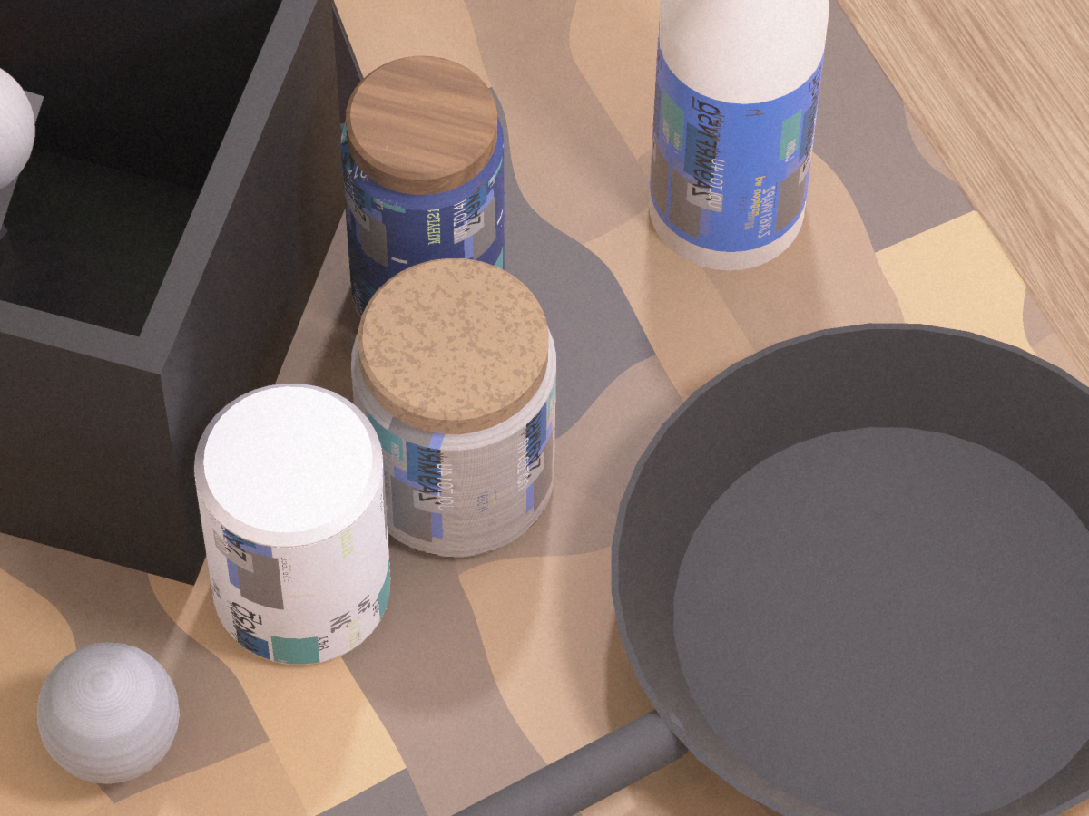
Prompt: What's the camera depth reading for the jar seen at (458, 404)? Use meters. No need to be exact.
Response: around 1.4 metres

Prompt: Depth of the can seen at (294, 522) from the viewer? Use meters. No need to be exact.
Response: around 1.4 metres

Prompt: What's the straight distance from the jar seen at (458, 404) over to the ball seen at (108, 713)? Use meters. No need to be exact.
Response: around 0.2 metres

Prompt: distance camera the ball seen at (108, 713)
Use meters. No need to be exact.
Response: around 1.4 metres

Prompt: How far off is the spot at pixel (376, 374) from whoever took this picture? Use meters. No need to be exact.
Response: around 1.4 metres

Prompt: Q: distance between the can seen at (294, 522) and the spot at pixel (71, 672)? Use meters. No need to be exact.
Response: around 0.1 metres

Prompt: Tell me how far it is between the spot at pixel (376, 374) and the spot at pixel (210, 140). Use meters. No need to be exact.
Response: around 0.2 metres

